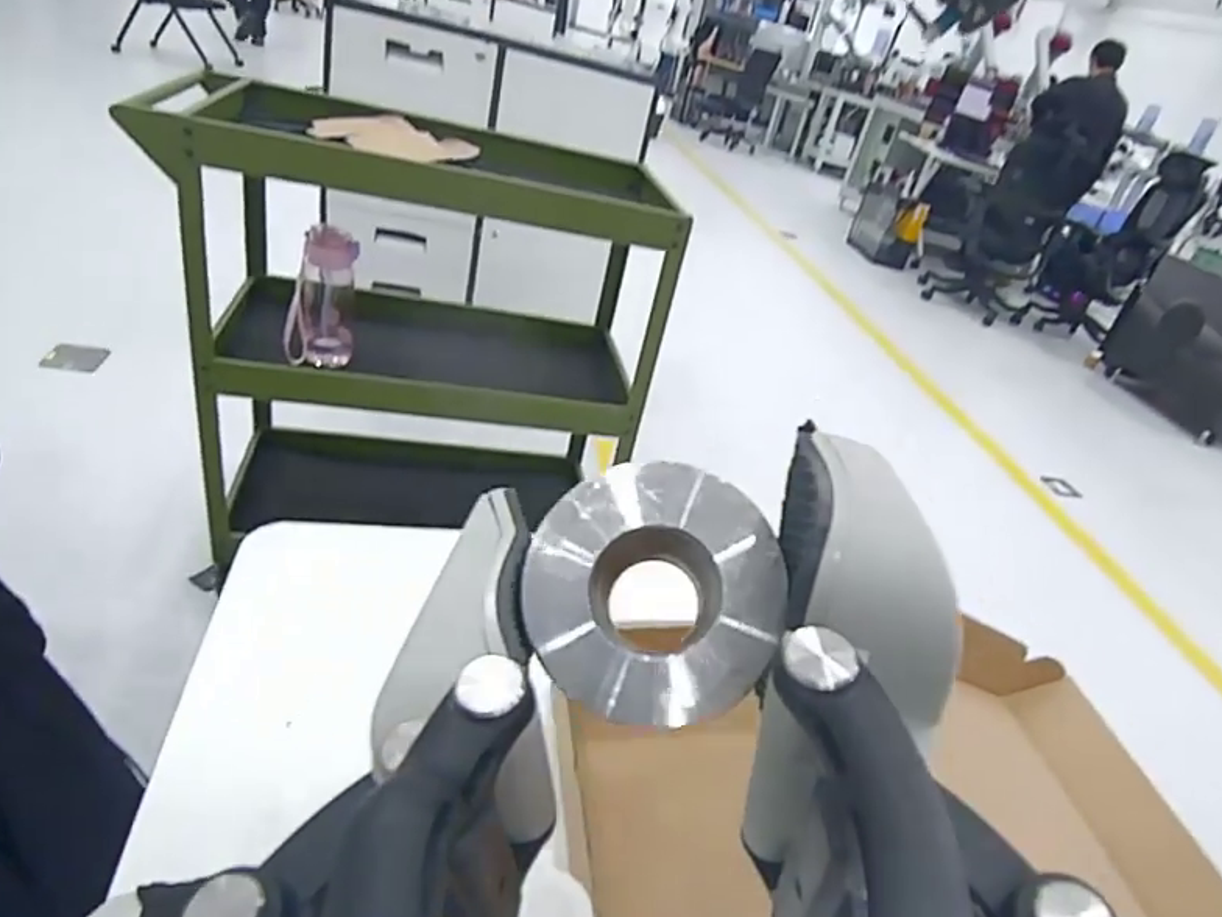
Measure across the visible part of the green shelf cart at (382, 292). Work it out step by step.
Physical size ≈ 67.8 cm
Opposite edges: (188, 323), (685, 244)
Apparent size = sqrt((685 - 188)^2 + (323 - 244)^2) = 503 px
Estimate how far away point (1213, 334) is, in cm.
298.6
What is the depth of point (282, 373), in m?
1.049
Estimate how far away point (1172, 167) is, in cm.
369.8
